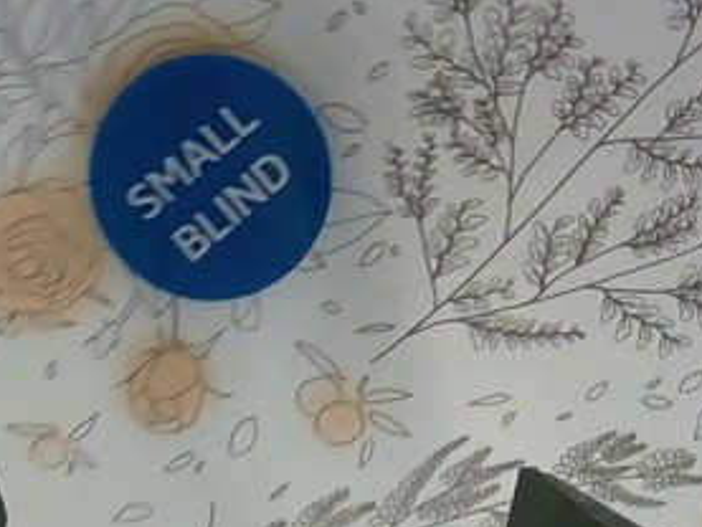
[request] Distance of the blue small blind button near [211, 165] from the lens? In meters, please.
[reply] 0.197 m.
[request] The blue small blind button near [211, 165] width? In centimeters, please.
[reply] 4.8 cm.
